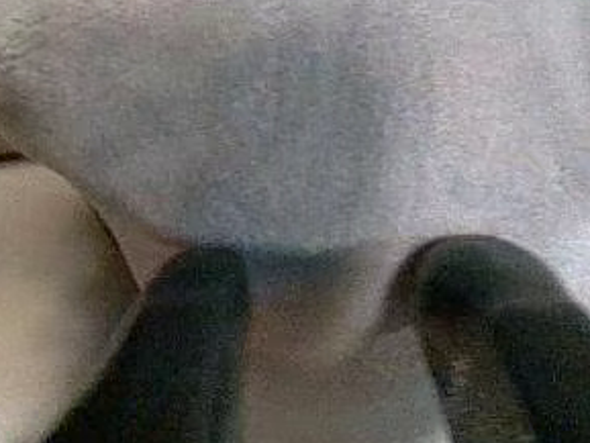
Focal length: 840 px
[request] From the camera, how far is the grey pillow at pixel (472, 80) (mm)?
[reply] The depth is 98 mm.
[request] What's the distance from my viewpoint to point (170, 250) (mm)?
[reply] That's 98 mm.
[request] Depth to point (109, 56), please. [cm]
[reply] About 8.7 cm.
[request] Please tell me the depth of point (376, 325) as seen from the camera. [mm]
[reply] I'd say 110 mm.
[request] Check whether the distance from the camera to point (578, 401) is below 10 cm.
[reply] yes
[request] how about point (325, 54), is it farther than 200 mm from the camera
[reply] no
